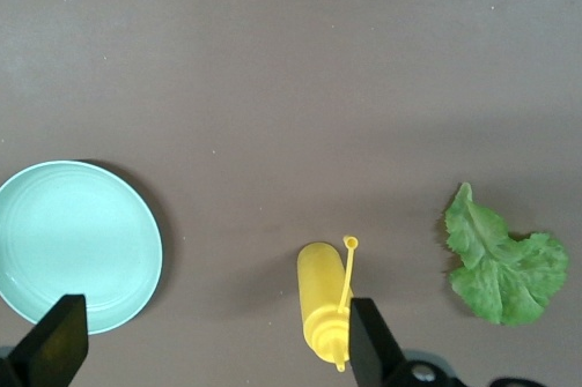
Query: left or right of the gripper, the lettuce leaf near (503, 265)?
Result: right
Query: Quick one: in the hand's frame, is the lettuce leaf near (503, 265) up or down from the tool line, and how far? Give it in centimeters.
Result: 10.2 down
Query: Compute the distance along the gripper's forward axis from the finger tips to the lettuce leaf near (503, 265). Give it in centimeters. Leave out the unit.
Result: 29.2
